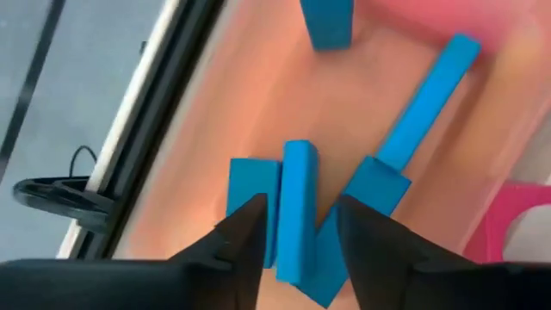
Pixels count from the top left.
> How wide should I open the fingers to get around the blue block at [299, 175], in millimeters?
21 mm.
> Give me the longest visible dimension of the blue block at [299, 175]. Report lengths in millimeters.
75 mm.
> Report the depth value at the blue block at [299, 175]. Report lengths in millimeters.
150 mm.
